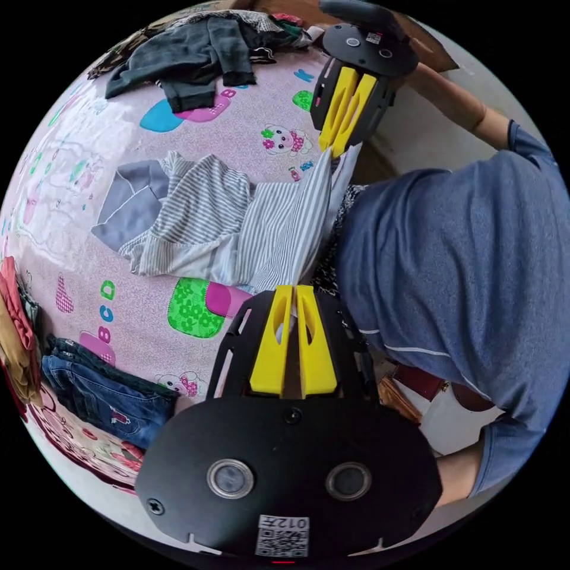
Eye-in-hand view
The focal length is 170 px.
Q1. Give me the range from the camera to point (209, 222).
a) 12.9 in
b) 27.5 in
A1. a

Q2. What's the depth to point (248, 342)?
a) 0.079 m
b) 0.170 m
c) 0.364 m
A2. a

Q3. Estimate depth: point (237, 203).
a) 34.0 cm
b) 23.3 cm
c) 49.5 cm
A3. a

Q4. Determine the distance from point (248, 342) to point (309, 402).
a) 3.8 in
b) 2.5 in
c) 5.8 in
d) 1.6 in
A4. d

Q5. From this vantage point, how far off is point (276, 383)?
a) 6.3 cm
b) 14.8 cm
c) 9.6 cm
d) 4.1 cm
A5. a

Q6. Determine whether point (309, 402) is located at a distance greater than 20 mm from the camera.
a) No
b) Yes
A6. b

